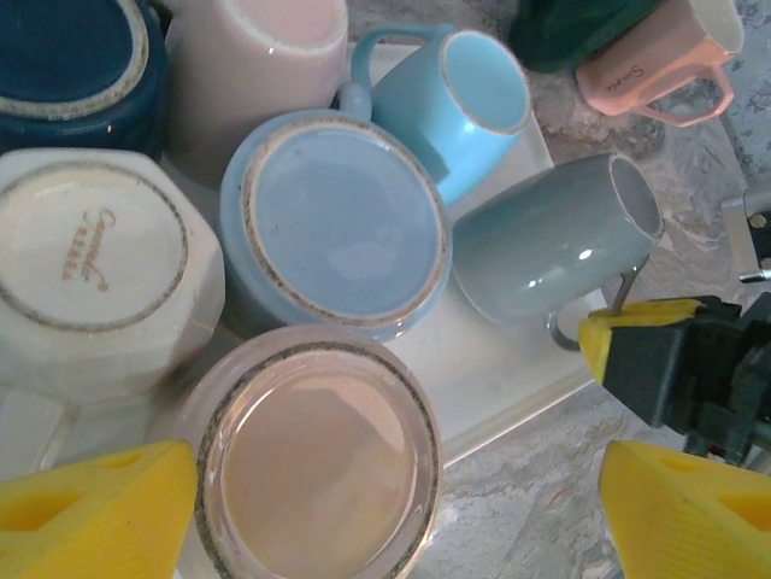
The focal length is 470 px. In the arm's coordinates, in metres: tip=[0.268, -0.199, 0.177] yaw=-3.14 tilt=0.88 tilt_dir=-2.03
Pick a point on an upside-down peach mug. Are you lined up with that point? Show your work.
Upside-down peach mug: pixel (316, 465)
Spot straight below the gripper: (319, 461)
Offset right in the image ~ -0.001 m
Offset up in the image ~ -0.001 m
Image right, in the arm's axes = (cos(yaw), sin(yaw)) = (cos(-3.14), sin(-3.14)) = (-1.000, -0.002)
Image up, in the arm's axes = (-sin(yaw), cos(yaw)) = (0.002, -1.000)
Move = offset right * image right + offset up * image up = -0.001 * (-1.000, -0.002) + (-0.001) * (0.002, -1.000) = (0.001, 0.001) m
New position = tip + move = (0.268, -0.199) + (0.001, 0.001) = (0.269, -0.198) m
Distance to move = sqrt(0.001**2 + 0.001**2) = 0.001 m
Lined up (within 0.02 m)? 0.001 < 0.02, so yes
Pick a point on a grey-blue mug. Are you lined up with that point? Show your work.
Grey-blue mug: pixel (547, 249)
Spot straight below the gripper: (319, 461)
Offset right in the image ~ 0.129 m
Offset up in the image ~ 0.101 m
Image right, in the arm's axes = (cos(yaw), sin(yaw)) = (cos(-3.14), sin(-3.14)) = (-1.000, -0.002)
Image up, in the arm's axes = (-sin(yaw), cos(yaw)) = (0.002, -1.000)
Move = offset right * image right + offset up * image up = 0.129 * (-1.000, -0.002) + 0.101 * (0.002, -1.000) = (-0.129, -0.101) m
New position = tip + move = (0.268, -0.199) + (-0.129, -0.101) = (0.139, -0.300) m
Distance to move = sqrt((-0.129)**2 + (-0.101)**2) = 0.164 m
Lined up (within 0.02 m)? 0.164 >= 0.02, so no
